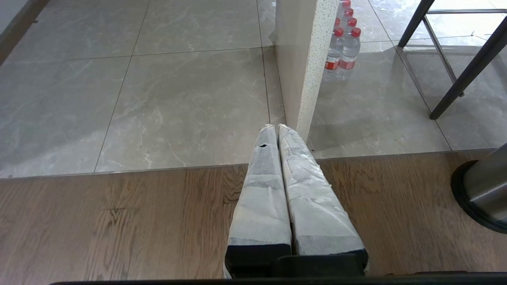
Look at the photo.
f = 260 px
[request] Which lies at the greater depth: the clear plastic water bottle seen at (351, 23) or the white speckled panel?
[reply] the clear plastic water bottle
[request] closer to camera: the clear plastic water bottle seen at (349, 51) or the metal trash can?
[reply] the metal trash can
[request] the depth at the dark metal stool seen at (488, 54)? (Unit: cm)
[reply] 71.0cm
